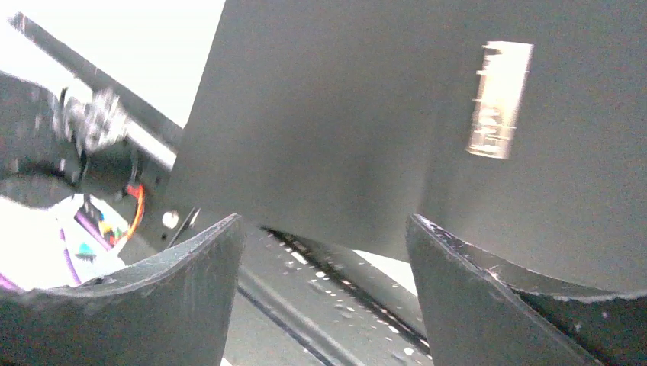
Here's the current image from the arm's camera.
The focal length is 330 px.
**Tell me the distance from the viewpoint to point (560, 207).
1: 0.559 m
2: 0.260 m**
2

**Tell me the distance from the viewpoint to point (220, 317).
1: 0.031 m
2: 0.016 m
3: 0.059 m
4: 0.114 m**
4

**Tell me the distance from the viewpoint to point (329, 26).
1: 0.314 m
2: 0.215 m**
1

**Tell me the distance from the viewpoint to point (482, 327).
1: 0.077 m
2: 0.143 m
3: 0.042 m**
1

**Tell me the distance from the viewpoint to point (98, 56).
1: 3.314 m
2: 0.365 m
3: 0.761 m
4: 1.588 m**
2

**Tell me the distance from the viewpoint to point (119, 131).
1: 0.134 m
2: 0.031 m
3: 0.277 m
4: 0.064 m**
3

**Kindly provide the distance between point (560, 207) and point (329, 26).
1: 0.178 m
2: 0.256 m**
2

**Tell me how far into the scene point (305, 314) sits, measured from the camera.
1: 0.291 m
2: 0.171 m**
1

